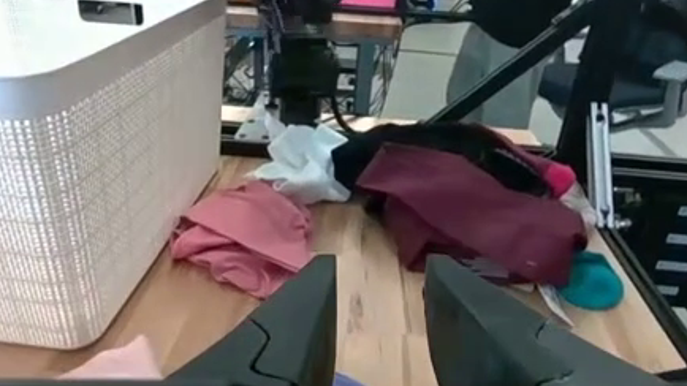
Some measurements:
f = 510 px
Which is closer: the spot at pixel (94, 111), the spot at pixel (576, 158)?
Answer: the spot at pixel (94, 111)
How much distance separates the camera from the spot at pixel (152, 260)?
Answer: about 46.6cm
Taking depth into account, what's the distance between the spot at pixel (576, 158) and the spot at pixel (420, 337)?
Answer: about 37.0cm
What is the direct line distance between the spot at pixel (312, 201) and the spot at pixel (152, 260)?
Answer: about 19.5cm
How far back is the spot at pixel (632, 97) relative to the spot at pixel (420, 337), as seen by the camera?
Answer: about 181.5cm
